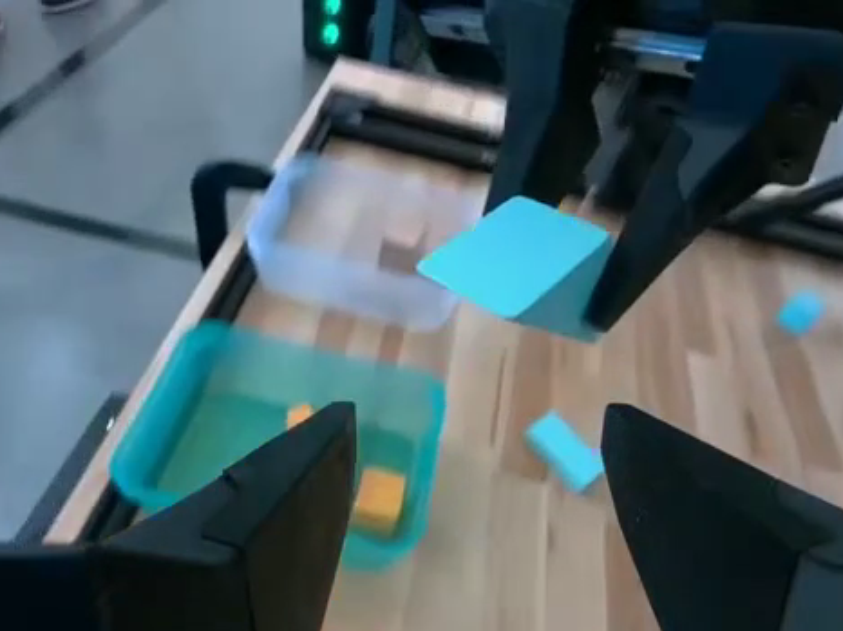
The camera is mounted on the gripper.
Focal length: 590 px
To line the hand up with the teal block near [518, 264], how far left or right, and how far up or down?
Right: 12 millimetres and up: 18 millimetres
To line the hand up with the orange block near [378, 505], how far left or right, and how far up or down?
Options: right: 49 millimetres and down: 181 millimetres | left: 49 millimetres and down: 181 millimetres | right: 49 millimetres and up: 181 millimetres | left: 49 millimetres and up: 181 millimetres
left: 49 millimetres and down: 181 millimetres
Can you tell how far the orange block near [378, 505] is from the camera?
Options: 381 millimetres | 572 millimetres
381 millimetres
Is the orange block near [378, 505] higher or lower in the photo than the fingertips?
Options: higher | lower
lower
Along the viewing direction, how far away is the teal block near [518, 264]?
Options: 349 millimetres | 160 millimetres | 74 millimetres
160 millimetres
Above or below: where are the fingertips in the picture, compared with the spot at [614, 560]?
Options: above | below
above
